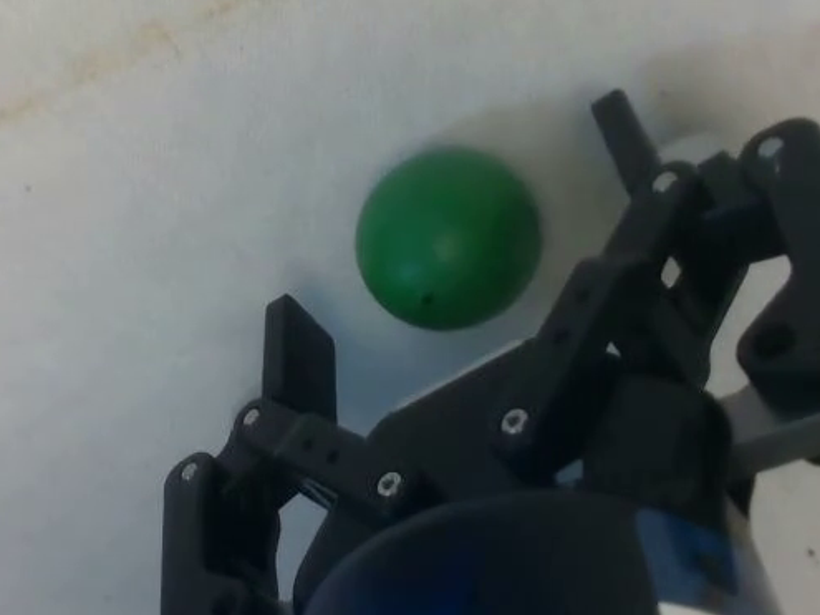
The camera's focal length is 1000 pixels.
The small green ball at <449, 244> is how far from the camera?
About 0.218 metres.
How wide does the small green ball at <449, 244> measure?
Probably around 0.042 metres.
